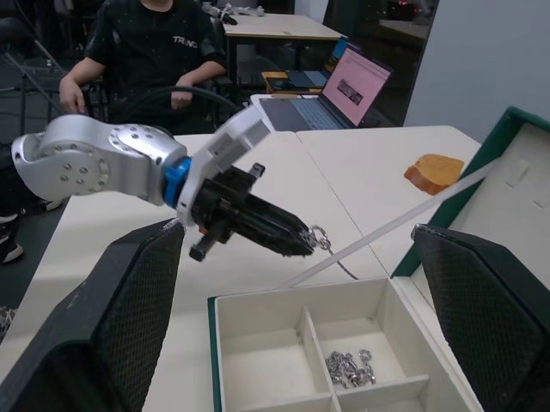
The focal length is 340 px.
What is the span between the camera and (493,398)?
0.227 ft

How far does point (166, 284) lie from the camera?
0.09m

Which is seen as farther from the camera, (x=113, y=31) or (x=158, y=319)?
(x=113, y=31)

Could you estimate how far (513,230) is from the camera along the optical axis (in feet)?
0.78

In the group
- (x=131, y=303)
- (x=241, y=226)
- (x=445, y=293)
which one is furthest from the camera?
(x=241, y=226)

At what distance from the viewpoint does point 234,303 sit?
28.8cm

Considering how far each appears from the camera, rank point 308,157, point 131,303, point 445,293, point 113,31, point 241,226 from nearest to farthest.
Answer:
point 131,303 → point 445,293 → point 241,226 → point 308,157 → point 113,31

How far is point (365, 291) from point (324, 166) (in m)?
0.31

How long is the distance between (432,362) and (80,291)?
0.870 ft

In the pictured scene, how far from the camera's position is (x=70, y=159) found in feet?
0.88

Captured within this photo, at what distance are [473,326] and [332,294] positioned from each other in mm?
237

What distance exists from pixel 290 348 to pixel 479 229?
18.9 centimetres

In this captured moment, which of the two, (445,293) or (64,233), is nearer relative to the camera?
(445,293)

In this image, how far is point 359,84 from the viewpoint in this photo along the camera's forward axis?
1055 millimetres

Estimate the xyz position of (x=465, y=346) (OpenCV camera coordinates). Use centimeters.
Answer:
(4.5, 3.3, 7.8)

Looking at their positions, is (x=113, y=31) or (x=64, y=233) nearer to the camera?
(x=64, y=233)

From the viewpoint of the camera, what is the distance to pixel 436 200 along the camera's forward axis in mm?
272

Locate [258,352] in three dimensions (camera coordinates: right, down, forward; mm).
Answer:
(-15, 133, 302)

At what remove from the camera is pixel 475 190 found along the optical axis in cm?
27.2

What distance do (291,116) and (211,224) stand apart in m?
0.90

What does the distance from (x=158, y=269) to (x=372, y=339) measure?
0.29 m

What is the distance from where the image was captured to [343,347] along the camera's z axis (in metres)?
0.31

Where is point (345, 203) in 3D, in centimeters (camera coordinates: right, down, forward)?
(10.5, -0.1, 50.3)
